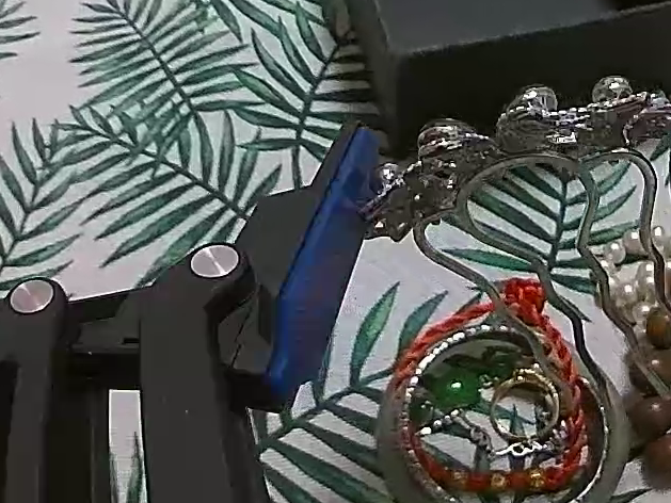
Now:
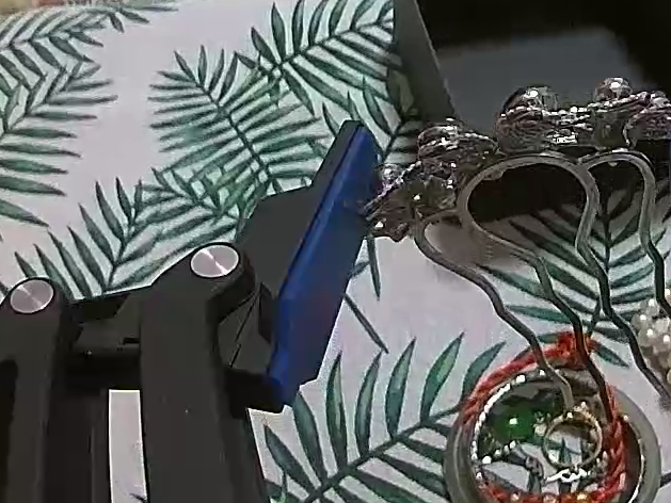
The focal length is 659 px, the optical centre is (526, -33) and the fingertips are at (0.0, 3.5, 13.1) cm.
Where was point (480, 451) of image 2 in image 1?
[416, 421]
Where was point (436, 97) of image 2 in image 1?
[367, 14]
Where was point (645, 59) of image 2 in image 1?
out of view
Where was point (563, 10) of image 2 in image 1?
out of view
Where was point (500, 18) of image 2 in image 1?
out of view
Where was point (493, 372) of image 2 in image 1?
[432, 327]
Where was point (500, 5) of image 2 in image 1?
out of view
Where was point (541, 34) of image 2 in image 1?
out of view
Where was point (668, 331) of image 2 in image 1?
[631, 280]
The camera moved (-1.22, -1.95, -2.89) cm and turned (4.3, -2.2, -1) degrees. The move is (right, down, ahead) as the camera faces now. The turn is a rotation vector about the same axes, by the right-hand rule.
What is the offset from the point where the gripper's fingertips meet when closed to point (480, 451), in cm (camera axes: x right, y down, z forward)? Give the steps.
In image 1: (416, 421)
Lens distortion: too large to triangulate
Depth by eye ≈ 17.1 cm
Right of the camera ≈ -1.5 cm
Down from the camera ≈ 15.7 cm
Offset = (right, down, depth) − fingertips = (-1.5, 15.7, 17.1) − (0.0, 3.5, 13.1) = (-1.5, 12.2, 4.0) cm
Would closing now pinch that exact spot? no
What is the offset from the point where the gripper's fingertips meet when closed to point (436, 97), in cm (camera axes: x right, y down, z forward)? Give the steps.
In image 1: (367, 14)
Lens distortion: small
With the camera's turn undone = (367, 14) rotated by (-4.3, 2.2, 1) degrees = (391, 61)
Disparity in x = 391 − 436 = -45 px
Pixels from centre = 391 − 526 = -135 px
Depth = (focal length × move right − pixels from centre × move ahead) / disparity = (659 × (-1.22) − (-135) × (-2.89)) / (-45) = (-803.98 − 390.15) / (-45) = -1194.13 / (-45) = 26.5 cm
Right of the camera = (x − centre x) × depth / focal length = (436 − 526) × 26.5 / 659 = -3.6 cm
Down from the camera = (y − centre y) × depth / focal length = (97 − (-33)) × 26.5 / 659 = 5.2 cm
Offset = (right, down, depth) − fingertips = (-3.6, 5.2, 26.5) − (0.0, 3.5, 13.1) = (-3.6, 1.7, 13.4) cm
Would closing now pinch that exact spot? no
